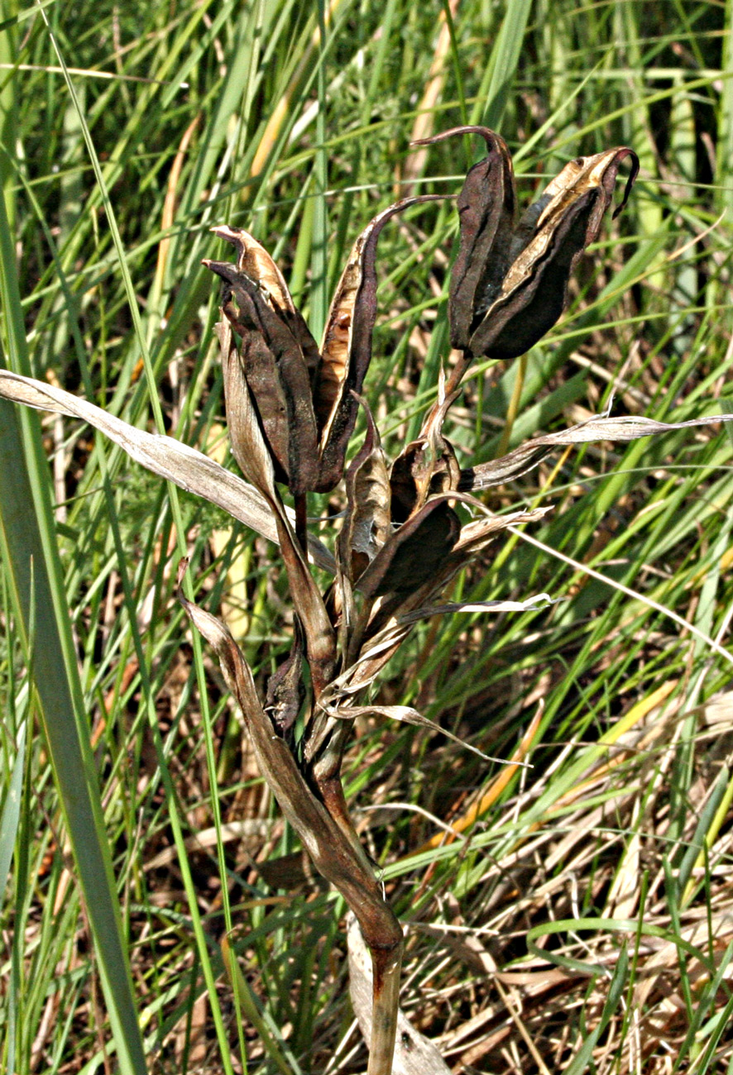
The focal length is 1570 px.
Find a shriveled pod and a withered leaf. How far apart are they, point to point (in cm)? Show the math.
Shriveled pod: pixel (525, 251), depth ≈ 34.7 cm
Withered leaf: pixel (298, 794), depth ≈ 35.9 cm
Gap in the image plane ≈ 13.2 cm
Depth gap = 35.9 - 34.7 = 1.2 cm
Straight-line distance = sqrt(gap in the image plane^2 + depth gap^2) = sqrt(13.2^2 + 1.2^2) = 13.3 cm
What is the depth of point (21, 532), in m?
0.355
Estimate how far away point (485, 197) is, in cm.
34.1
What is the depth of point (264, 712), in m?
0.363
